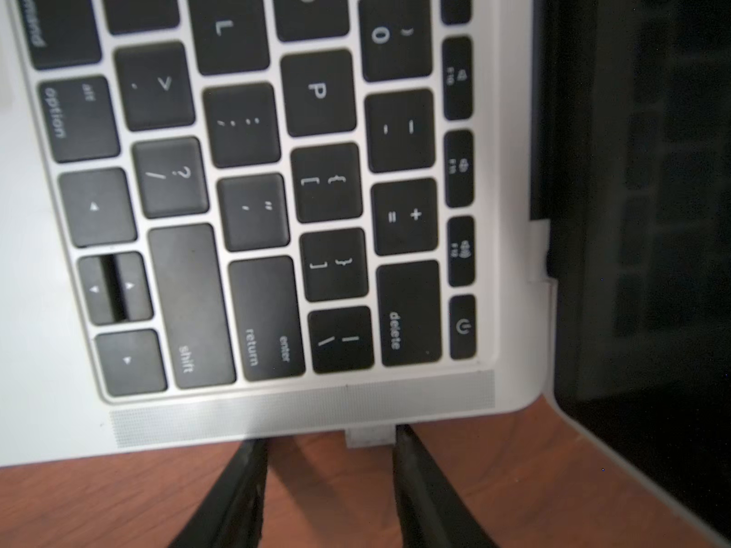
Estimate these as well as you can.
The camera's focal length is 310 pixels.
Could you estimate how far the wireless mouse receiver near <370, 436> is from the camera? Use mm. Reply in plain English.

Somewhere near 90 mm.

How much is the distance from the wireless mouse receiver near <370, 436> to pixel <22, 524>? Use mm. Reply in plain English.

The distance is about 117 mm.

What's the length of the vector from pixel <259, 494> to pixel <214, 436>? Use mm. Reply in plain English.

About 21 mm apart.

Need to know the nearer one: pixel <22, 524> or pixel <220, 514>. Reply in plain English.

Pixel <220, 514>, by the look of it.

